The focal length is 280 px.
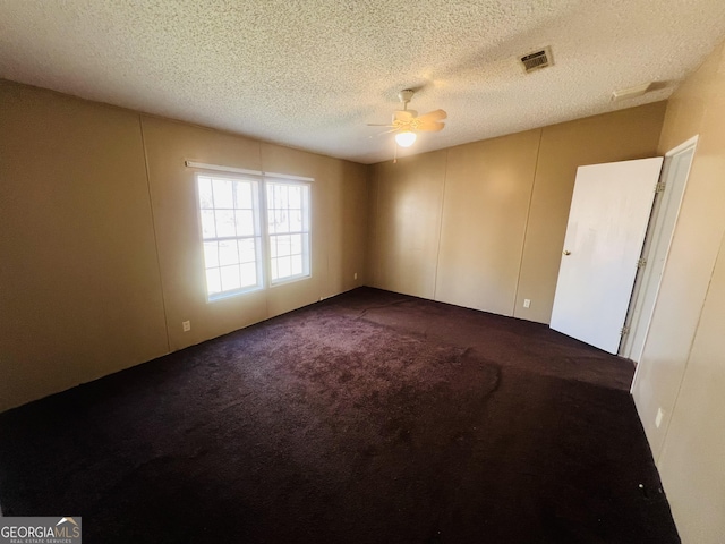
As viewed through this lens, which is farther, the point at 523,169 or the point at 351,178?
the point at 351,178

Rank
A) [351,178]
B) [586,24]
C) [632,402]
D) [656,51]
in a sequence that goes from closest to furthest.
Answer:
1. [586,24]
2. [656,51]
3. [632,402]
4. [351,178]

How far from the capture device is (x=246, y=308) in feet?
11.8

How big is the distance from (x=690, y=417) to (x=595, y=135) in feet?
10.2

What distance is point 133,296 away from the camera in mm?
2594

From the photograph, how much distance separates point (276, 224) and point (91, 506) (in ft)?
10.3

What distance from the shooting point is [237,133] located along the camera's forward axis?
3164 millimetres

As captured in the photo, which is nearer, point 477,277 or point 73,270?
point 73,270

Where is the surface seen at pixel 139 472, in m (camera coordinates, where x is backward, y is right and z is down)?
(-1.60, -1.28, 1.15)

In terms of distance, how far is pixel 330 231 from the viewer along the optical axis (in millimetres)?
4691

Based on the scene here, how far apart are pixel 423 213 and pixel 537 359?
276 centimetres

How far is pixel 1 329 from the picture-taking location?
77.7 inches

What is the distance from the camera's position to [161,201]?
2674 millimetres

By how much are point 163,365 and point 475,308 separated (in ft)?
13.5

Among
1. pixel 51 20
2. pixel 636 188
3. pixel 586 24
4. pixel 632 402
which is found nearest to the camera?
pixel 51 20

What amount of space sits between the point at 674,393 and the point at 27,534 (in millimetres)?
3394

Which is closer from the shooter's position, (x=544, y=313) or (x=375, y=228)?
(x=544, y=313)

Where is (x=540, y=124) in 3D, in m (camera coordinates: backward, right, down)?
(-3.38, 2.18, -1.80)

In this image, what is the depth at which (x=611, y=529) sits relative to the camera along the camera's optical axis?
134cm

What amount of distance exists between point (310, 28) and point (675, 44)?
238 cm

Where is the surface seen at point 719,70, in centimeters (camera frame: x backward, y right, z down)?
(-172, 222, -125)

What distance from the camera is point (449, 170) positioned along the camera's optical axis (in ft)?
14.3

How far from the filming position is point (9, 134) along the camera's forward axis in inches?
74.5
